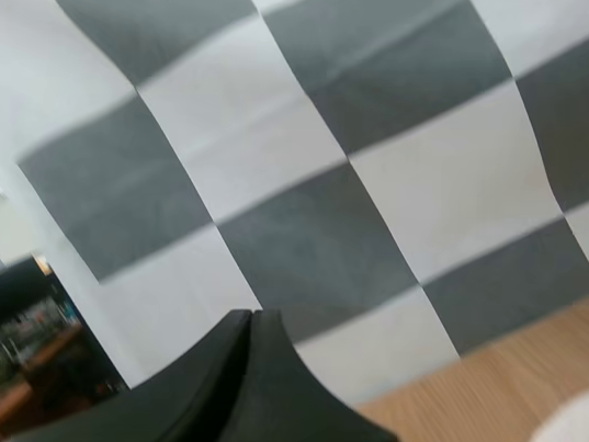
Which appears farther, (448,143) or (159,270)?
(159,270)

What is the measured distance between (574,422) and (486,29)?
0.30 metres

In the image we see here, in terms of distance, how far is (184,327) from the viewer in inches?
18.76

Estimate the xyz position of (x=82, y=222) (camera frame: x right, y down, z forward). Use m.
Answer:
(-0.228, 0.001, 0.460)

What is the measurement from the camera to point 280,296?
17.88 inches

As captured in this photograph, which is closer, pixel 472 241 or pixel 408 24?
pixel 408 24

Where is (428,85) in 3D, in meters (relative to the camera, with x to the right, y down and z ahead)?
(0.117, -0.119, 0.369)

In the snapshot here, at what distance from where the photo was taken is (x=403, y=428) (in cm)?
39.3

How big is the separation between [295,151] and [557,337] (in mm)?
302

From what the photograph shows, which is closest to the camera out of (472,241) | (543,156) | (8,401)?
(543,156)

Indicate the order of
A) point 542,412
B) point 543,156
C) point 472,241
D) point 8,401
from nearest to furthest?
point 542,412 → point 543,156 → point 472,241 → point 8,401

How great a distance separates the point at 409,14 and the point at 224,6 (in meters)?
0.16

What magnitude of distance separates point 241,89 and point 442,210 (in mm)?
228

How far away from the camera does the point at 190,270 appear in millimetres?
459

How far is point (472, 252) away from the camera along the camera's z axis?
43.3 cm

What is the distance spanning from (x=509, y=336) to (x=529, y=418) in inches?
4.49

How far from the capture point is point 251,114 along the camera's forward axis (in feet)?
1.33

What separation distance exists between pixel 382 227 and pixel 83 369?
287.6 centimetres

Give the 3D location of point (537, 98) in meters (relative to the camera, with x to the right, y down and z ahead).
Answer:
(0.210, -0.106, 0.361)

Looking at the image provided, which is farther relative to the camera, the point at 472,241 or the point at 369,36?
the point at 472,241

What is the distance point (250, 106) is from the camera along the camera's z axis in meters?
0.40

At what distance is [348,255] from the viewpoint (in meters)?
0.44

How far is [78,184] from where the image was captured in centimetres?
45.1
